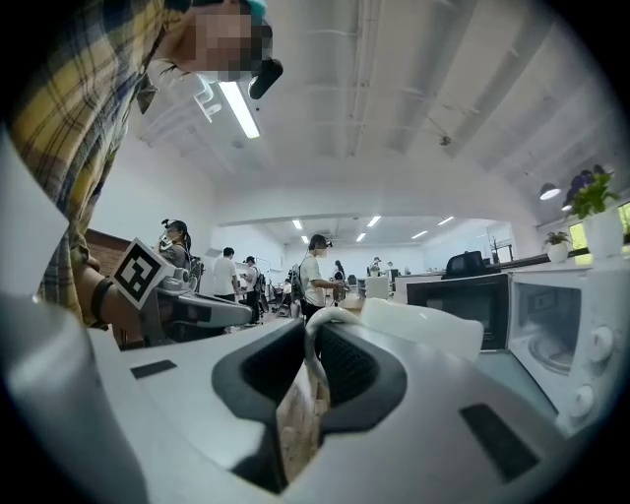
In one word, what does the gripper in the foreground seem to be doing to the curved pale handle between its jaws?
Gripping
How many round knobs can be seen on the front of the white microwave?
Two knobs
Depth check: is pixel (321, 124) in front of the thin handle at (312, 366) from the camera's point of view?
No.
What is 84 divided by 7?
It is 12
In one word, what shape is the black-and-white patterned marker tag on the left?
Square
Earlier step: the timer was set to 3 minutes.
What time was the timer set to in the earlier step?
3 minutes
